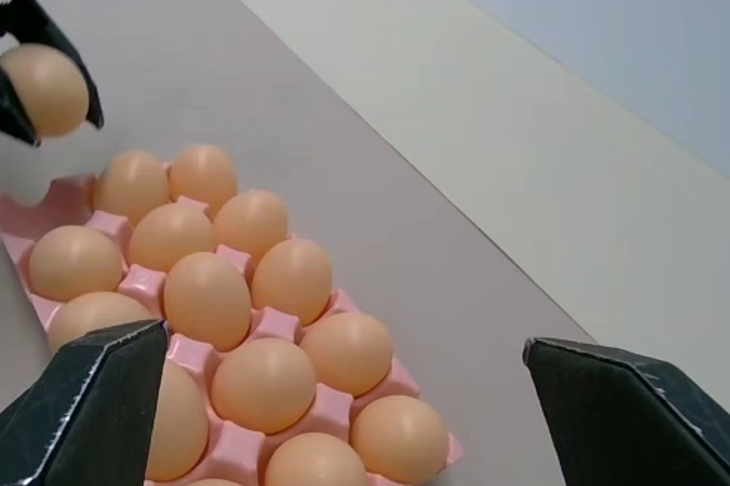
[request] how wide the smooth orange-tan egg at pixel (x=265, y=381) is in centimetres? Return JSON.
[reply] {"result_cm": 4.0}
